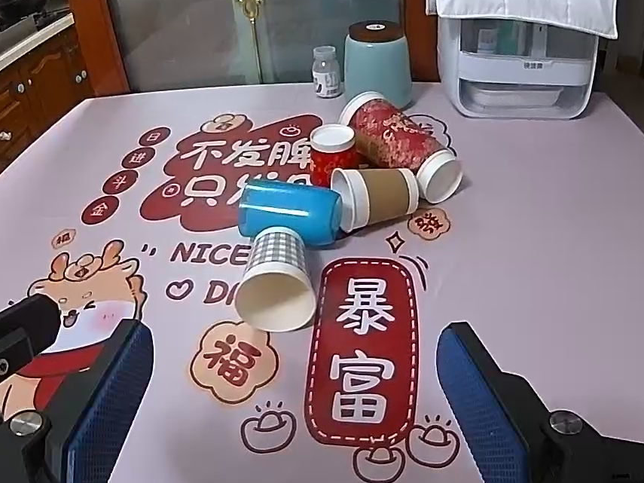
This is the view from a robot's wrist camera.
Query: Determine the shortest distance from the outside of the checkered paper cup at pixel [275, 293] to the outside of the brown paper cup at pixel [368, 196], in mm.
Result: 72mm
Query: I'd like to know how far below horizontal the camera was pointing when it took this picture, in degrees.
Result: 42°
